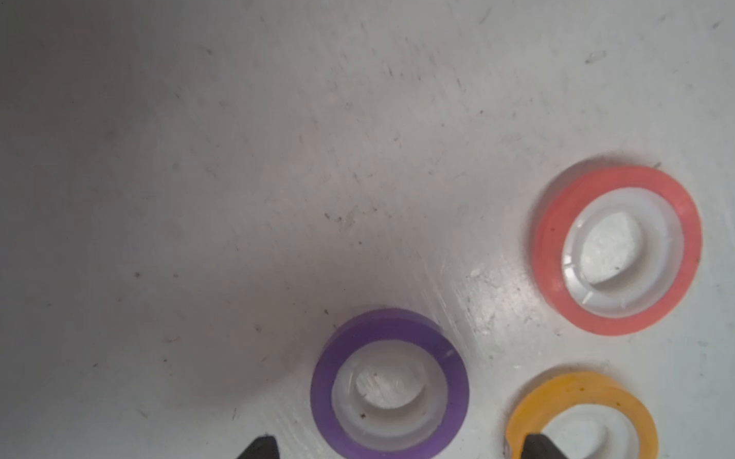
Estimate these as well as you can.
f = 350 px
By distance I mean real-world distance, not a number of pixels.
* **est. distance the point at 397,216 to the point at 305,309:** 43 millimeters
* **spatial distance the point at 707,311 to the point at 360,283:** 124 millimeters
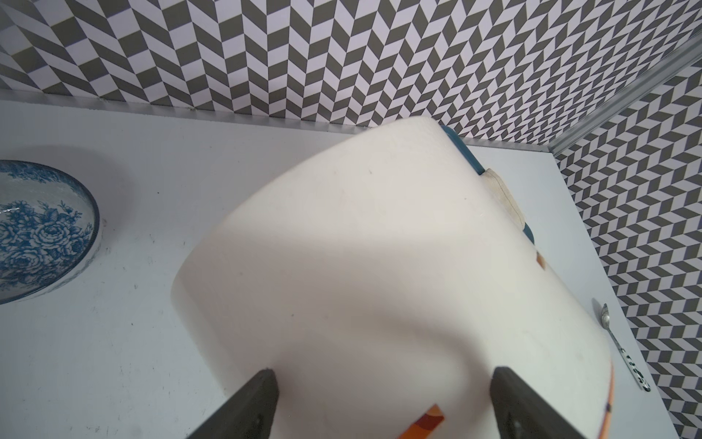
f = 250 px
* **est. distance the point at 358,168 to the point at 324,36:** 297 millimeters
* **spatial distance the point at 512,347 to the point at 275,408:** 96 millimeters
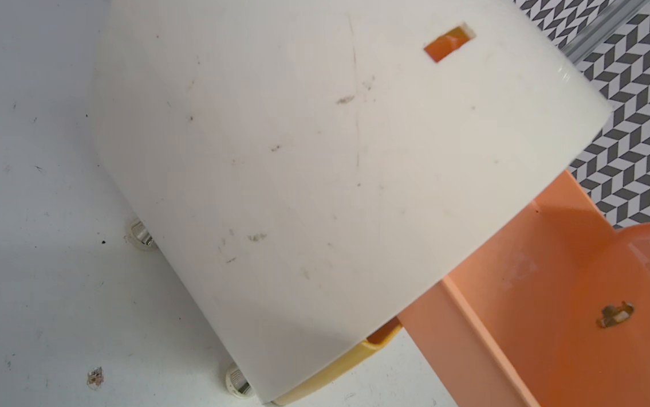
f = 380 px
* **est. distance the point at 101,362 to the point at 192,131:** 169 millimeters
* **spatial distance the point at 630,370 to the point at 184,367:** 245 millimeters
